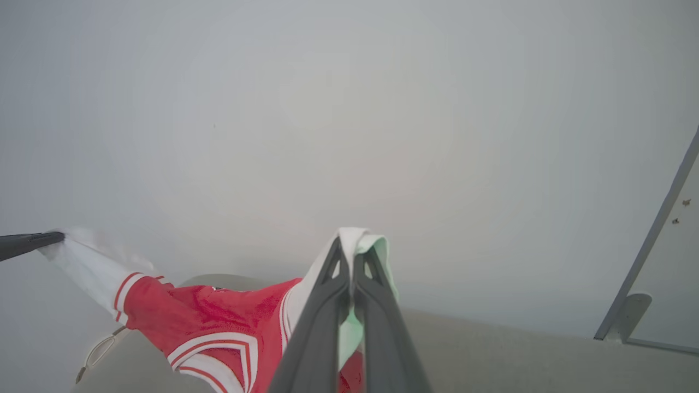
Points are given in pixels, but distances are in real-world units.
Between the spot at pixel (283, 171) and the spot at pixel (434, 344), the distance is 41 centimeters.
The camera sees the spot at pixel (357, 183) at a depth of 51 centimeters.
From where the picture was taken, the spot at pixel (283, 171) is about 55 centimeters away.
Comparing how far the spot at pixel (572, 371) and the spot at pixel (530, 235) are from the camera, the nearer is the spot at pixel (572, 371).
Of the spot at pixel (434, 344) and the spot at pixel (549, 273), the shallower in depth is the spot at pixel (434, 344).
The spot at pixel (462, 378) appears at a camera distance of 37 centimeters.
